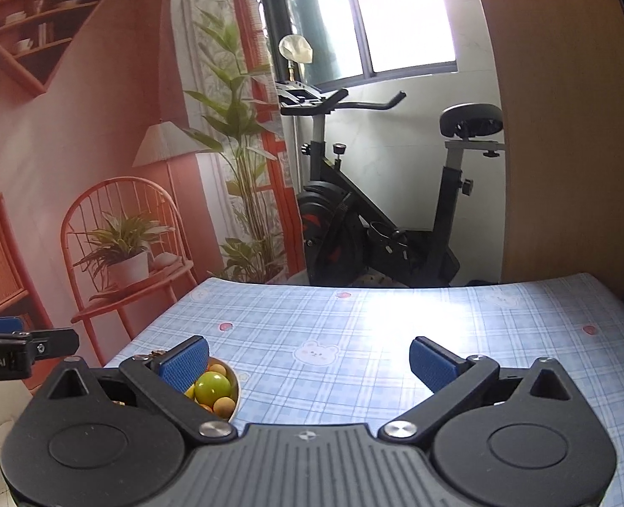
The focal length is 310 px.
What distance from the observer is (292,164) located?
1.380 m

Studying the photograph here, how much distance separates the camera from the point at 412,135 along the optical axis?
1.287 m

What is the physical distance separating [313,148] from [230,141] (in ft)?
1.246

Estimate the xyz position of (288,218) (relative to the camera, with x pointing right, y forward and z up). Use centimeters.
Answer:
(-9.8, 131.4, 14.7)

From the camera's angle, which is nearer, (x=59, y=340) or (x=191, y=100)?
(x=59, y=340)

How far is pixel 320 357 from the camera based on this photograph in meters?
0.437

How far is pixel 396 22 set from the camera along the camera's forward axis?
4.109 feet

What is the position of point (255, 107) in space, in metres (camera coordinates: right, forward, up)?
(-0.215, 1.120, 0.566)

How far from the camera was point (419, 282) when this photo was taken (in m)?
1.172

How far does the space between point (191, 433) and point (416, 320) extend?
0.470 metres

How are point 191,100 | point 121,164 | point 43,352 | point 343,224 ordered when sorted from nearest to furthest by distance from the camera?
point 43,352 → point 121,164 → point 191,100 → point 343,224

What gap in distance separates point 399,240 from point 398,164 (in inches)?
22.41

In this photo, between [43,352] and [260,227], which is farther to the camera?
[260,227]

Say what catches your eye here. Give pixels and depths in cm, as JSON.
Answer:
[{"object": "bowl", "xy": [235, 390], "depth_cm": 37.0}, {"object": "green apple", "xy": [211, 386], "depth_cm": 35.4}]

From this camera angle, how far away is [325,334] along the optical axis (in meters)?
0.487

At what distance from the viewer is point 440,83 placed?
1.092 meters

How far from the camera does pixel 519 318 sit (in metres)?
0.416

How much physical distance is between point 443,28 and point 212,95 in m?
1.104
